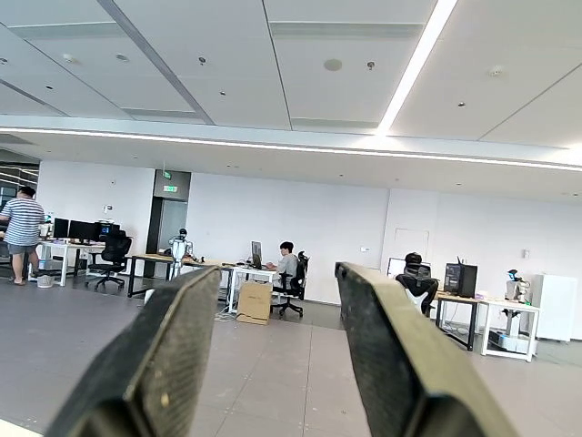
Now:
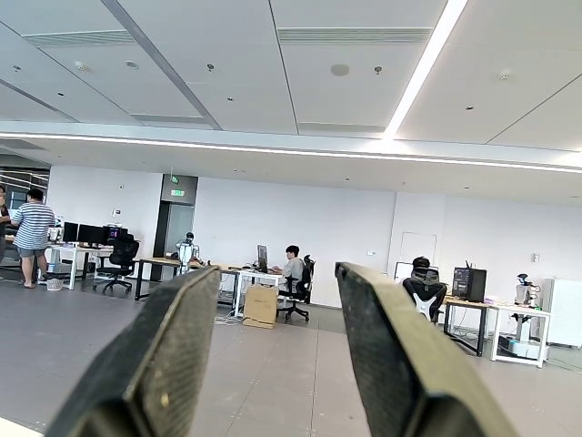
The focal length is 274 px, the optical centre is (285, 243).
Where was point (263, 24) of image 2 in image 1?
[255, 17]
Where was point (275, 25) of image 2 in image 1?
[268, 18]
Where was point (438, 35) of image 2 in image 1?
[430, 31]
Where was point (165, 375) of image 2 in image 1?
on the gripper
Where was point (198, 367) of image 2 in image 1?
on the gripper
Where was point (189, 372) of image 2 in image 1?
on the gripper
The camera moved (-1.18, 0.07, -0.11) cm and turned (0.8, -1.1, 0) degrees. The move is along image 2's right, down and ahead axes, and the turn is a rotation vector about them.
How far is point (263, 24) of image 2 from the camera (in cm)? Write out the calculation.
In image 1: (255, 17)
Lens distortion: small
Corrected for the turn = (255, 17) rotated by (-0.8, 1.1, 0) degrees = (261, 24)
Parallax in x = 261 - 263 = -2 px, too small to triangulate
Depth by eye ≈ 176.6 cm
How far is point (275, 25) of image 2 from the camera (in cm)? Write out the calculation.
In image 1: (268, 18)
Lens distortion: small
Corrected for the turn = (268, 18) rotated by (-0.8, 1.1, 0) degrees = (273, 25)
Parallax in x = 273 - 275 = -2 px, too small to triangulate
Depth by eye ≈ 176.6 cm
